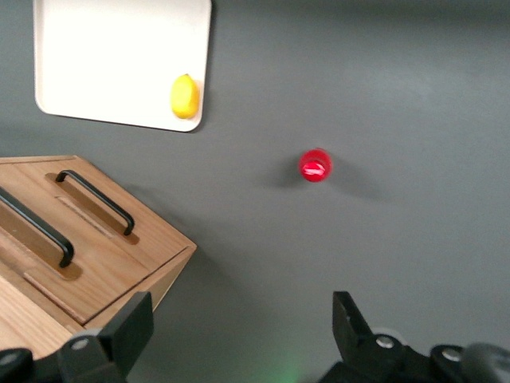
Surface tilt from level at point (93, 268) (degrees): 88
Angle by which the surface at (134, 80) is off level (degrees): 1
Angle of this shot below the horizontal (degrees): 75
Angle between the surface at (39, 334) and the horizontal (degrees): 1
